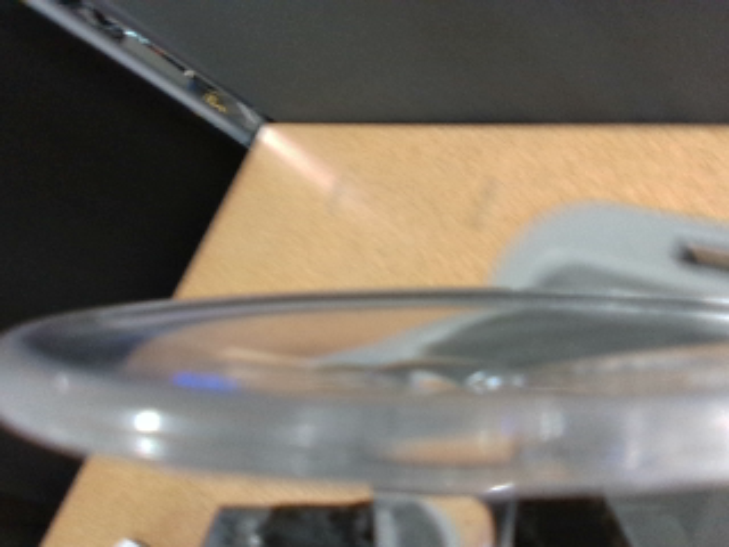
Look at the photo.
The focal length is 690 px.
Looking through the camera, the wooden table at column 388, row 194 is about 53 centimeters away.
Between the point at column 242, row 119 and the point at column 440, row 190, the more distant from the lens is the point at column 242, row 119.
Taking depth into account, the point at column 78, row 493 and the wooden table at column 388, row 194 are 42 centimeters apart.
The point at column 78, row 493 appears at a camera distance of 66 centimeters.
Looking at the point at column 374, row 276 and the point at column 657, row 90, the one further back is the point at column 374, row 276.
